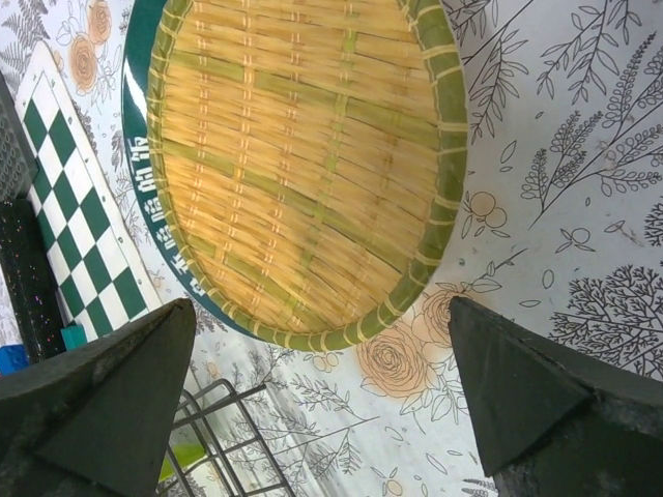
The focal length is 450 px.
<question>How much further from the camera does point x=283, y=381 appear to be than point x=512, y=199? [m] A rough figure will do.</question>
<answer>Approx. 0.10 meters.</answer>
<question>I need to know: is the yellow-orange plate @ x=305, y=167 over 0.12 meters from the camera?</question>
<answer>Yes.</answer>
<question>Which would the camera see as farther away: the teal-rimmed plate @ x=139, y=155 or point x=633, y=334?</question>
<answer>The teal-rimmed plate @ x=139, y=155.</answer>
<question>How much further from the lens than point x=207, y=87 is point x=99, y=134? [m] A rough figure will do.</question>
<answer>Approx. 0.13 meters.</answer>
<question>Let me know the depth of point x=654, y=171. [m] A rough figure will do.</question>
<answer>Approx. 0.14 meters.</answer>
